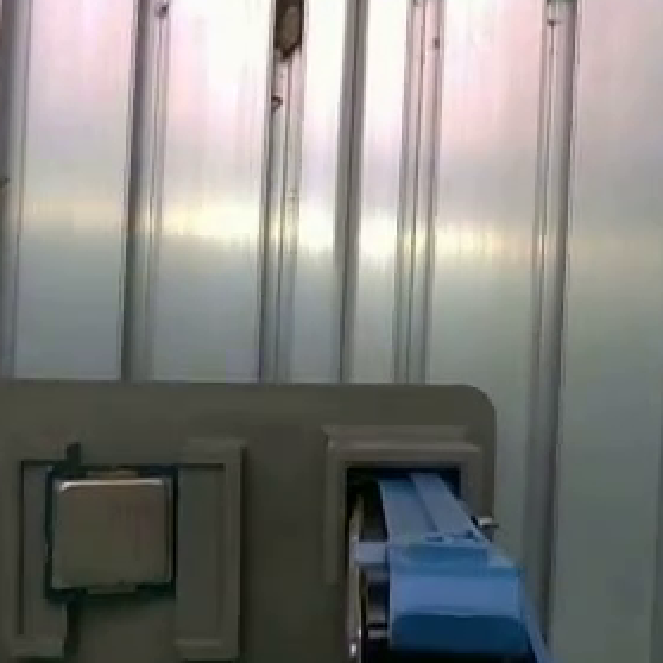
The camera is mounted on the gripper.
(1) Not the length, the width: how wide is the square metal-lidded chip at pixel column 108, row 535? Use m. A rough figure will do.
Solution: 0.03
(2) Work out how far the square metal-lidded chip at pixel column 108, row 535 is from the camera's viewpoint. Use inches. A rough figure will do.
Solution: 10
